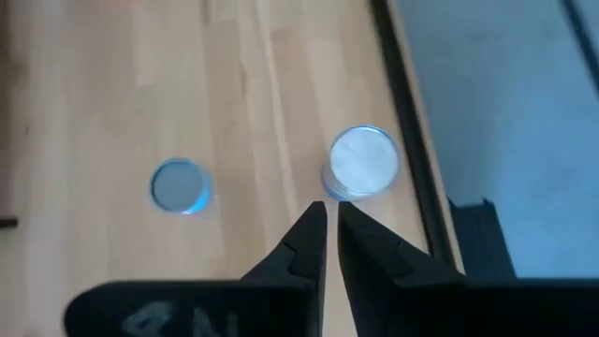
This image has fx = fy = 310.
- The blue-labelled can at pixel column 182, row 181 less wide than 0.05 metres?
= No.
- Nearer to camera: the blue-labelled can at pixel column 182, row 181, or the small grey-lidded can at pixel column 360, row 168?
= small grey-lidded can
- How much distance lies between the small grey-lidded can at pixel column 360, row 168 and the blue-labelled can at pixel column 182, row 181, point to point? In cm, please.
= 20.8
